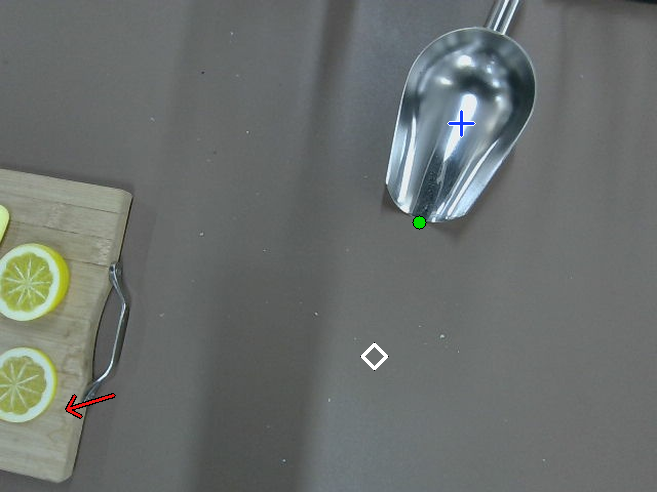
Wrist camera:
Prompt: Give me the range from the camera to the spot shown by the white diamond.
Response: around 381 millimeters

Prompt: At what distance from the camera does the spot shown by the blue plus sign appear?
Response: around 369 millimeters

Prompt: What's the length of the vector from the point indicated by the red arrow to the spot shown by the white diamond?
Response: around 248 millimeters

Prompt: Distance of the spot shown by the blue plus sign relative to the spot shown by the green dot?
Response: around 84 millimeters

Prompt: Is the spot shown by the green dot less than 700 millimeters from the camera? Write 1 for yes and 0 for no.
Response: 1

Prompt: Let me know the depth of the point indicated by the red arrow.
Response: around 376 millimeters

